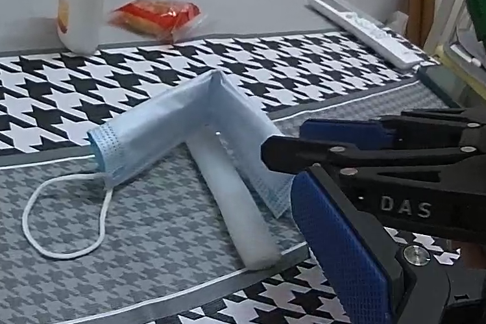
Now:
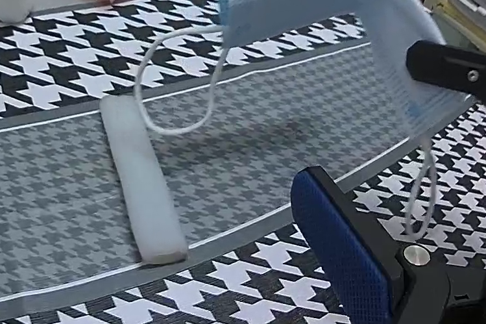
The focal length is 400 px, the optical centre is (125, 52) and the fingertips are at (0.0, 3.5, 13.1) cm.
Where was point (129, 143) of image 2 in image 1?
[217, 169]
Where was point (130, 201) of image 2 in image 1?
[227, 218]
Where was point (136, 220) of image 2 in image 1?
[234, 233]
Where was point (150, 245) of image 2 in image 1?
[249, 253]
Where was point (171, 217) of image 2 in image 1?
[262, 230]
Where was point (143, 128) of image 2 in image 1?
[226, 156]
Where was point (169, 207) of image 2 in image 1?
[259, 222]
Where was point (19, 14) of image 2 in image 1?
[91, 46]
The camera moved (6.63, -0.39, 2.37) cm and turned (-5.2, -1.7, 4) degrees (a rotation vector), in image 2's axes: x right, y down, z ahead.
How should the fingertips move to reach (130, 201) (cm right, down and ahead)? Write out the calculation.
Match in image 1: (227, 218)
Lens distortion: too large to triangulate
Estimated depth: about 18.3 cm
Right of the camera: about 0.2 cm
Down from the camera: about 7.1 cm
From the fingertips = (right, down, depth) - fingertips = (0.2, 7.1, 18.3) - (0.0, 3.5, 13.1) = (0.2, 3.6, 5.2) cm
Is that point where the fingertips would close? no
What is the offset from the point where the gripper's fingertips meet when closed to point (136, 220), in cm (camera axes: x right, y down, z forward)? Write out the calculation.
Match in image 1: (234, 233)
Lens distortion: too large to triangulate
Estimated depth: about 17.4 cm
Right of the camera: about 0.5 cm
Down from the camera: about 7.8 cm
From the fingertips = (right, down, depth) - fingertips = (0.5, 7.8, 17.4) - (0.0, 3.5, 13.1) = (0.5, 4.3, 4.3) cm
Is that point where the fingertips would close? no
